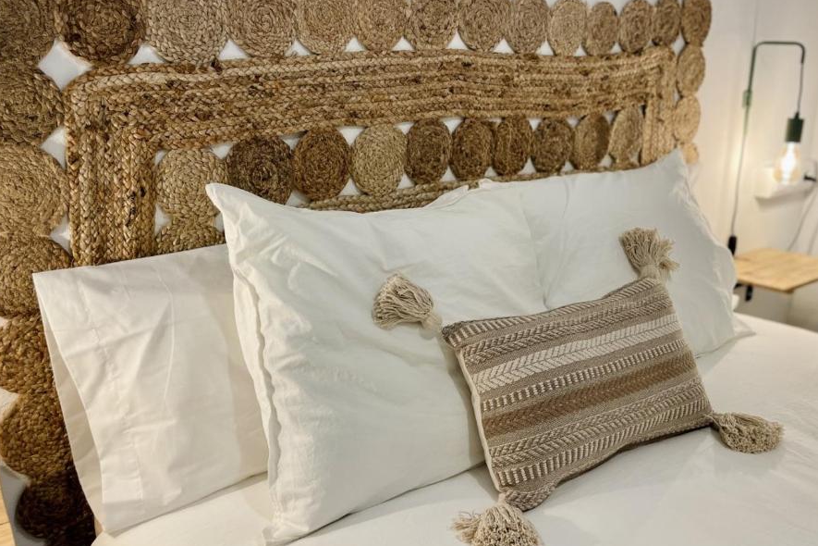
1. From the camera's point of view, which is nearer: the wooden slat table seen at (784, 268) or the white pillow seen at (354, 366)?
the white pillow
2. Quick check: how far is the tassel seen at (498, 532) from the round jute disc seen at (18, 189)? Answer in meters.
0.87 m
